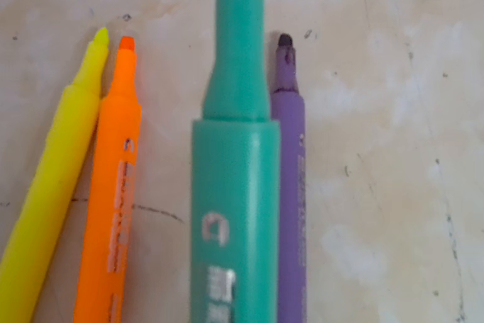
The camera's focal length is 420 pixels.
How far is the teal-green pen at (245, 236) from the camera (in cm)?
6.8
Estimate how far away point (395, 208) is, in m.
0.16
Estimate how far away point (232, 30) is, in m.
0.07
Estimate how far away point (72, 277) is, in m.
0.15
